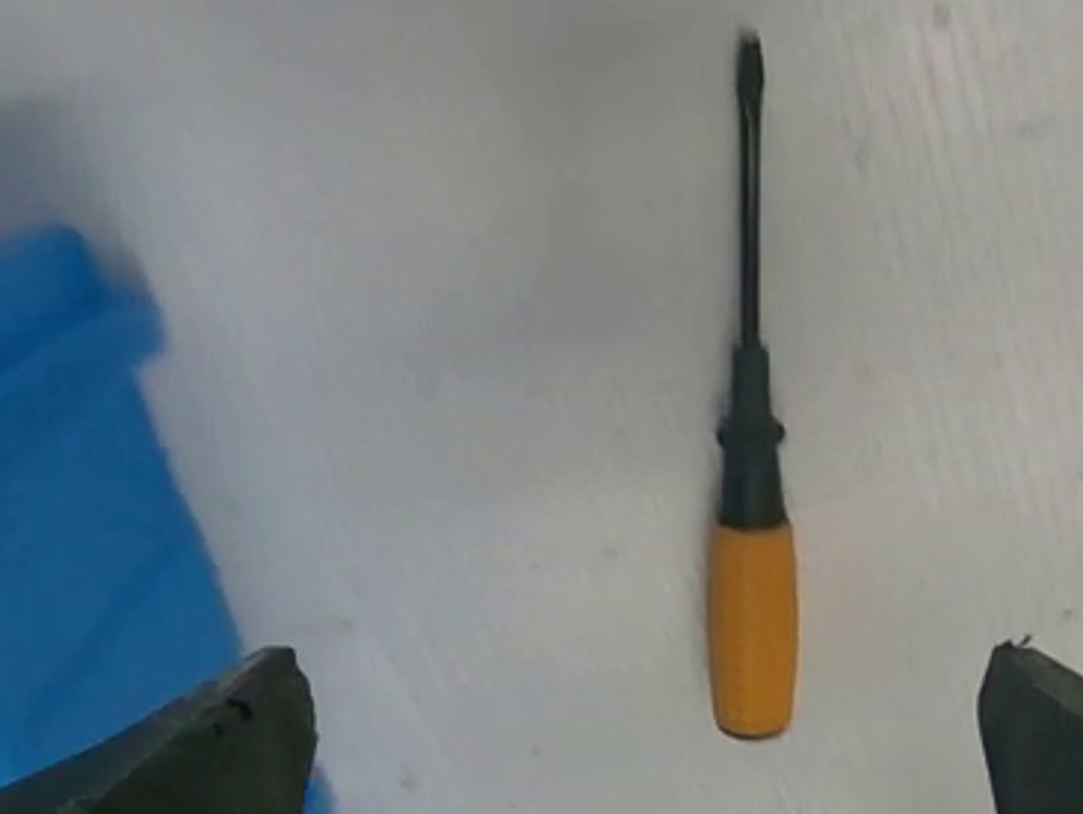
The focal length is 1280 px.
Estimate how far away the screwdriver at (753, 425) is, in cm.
29.5
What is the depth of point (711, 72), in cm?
27.1
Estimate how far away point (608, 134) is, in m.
0.28
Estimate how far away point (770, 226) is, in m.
0.28
